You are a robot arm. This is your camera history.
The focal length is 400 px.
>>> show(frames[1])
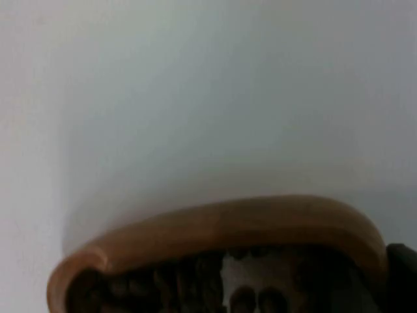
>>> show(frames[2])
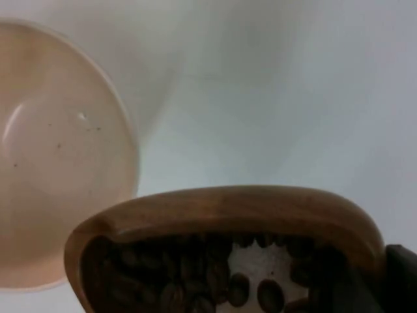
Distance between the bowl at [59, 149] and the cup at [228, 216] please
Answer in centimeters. 25.7 centimeters
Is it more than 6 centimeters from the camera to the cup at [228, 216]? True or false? True
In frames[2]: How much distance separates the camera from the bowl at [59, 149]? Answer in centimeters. 33.5 centimeters
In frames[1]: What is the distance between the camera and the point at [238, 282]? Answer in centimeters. 11.7 centimeters
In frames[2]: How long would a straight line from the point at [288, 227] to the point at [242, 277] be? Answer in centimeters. 3.1 centimeters
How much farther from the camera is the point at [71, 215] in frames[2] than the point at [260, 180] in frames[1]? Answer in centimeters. 21.4 centimeters
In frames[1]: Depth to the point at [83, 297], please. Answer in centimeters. 11.9 centimeters
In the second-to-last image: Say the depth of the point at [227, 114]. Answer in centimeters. 11.9 centimeters
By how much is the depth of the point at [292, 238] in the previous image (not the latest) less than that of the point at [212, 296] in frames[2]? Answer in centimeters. 2.5 centimeters
